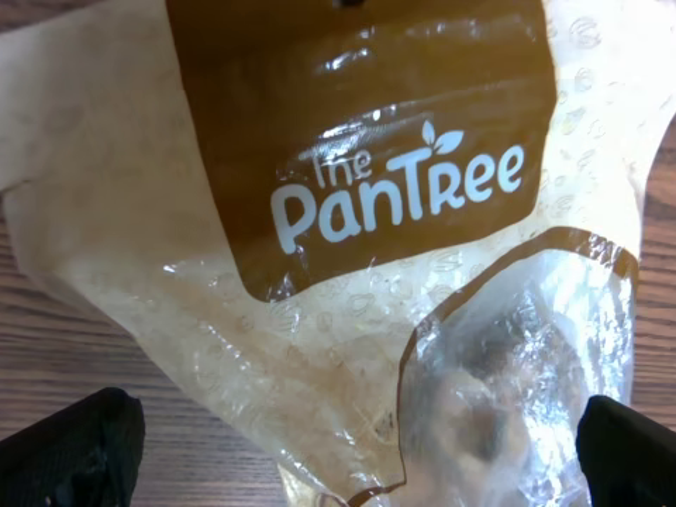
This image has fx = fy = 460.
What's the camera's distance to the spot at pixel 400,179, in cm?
around 11.0 centimetres
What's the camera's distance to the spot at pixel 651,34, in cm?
around 10.7 centimetres
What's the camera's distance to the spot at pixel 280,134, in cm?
around 10.5 centimetres
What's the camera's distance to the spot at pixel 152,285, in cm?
around 11.7 centimetres
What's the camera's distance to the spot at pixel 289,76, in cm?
around 10.2 centimetres
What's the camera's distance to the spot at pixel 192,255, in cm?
around 11.6 centimetres
